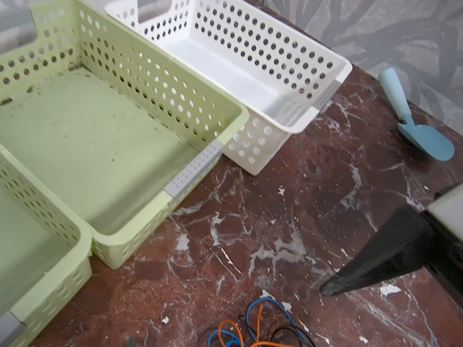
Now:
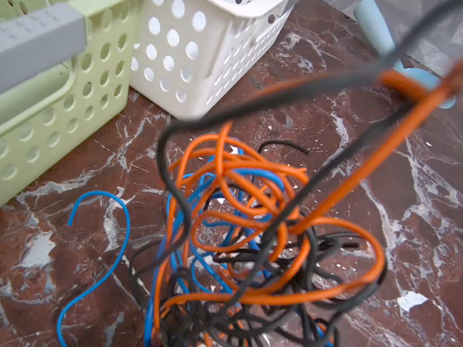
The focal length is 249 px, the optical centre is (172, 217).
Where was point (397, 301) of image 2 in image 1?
[380, 288]
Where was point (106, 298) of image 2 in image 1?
[215, 268]
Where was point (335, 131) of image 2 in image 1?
[351, 178]
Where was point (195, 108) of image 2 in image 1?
[259, 168]
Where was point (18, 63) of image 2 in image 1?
[203, 169]
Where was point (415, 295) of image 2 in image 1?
[393, 287]
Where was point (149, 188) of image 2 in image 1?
[232, 213]
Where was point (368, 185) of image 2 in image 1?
[371, 216]
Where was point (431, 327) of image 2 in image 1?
[400, 306]
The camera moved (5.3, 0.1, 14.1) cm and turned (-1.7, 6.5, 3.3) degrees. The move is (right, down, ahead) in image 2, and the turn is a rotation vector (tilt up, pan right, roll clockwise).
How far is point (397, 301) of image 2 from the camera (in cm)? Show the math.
Same point in image 1: (380, 288)
Lens distortion: small, but non-square pixels can throw off triangulation
Depth by eye ≈ 17.0 cm
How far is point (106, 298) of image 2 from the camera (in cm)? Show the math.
Same point in image 1: (215, 268)
Lens distortion: small, but non-square pixels can throw off triangulation
Depth by eye ≈ 13.1 cm
